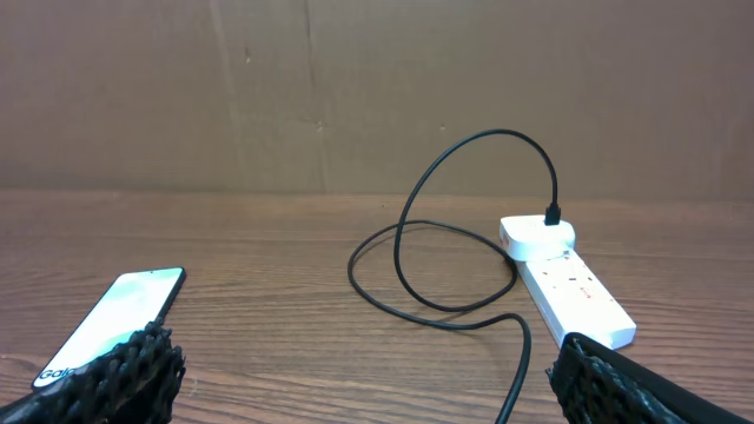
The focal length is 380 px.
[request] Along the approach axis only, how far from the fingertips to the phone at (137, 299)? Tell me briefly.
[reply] Estimated 24.7 cm.
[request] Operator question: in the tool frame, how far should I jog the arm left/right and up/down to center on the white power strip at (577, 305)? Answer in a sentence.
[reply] The gripper should go 17.9 cm to the right and 14.5 cm down.
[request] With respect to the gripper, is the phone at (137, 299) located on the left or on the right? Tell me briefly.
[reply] It's left for the phone at (137, 299).
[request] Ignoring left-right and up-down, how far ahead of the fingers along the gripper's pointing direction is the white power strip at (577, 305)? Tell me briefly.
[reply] Estimated 20.0 cm.
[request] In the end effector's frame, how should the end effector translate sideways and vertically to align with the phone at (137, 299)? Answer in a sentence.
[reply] It's 24.7 cm to the left and 17.7 cm down in the gripper's frame.
